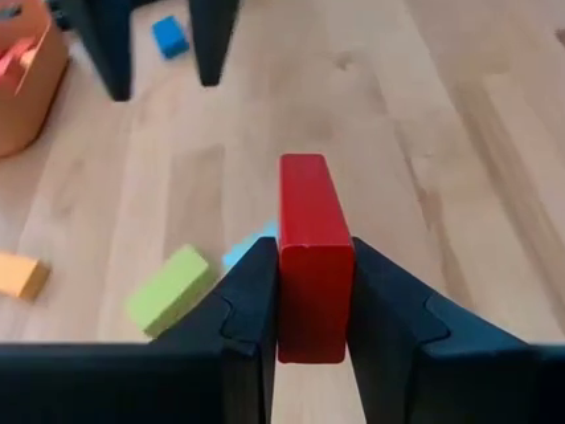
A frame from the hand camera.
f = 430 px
In a mirror-image copy of this photo, is the red block seen at (314,239) to the right or left of the yellow-green block seen at (162,302)? Format: JSON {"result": "left"}
In which direction, leftward or rightward from the camera, would a sideways sweep of the red block seen at (314,239) bring it into contact with the yellow-green block seen at (162,302)? Format: JSON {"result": "leftward"}
If the red block seen at (314,239) were put where the yellow-green block seen at (162,302) is and the yellow-green block seen at (162,302) where the red block seen at (314,239) is, would the yellow-green block seen at (162,302) be moving toward the camera? Format: JSON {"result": "yes"}
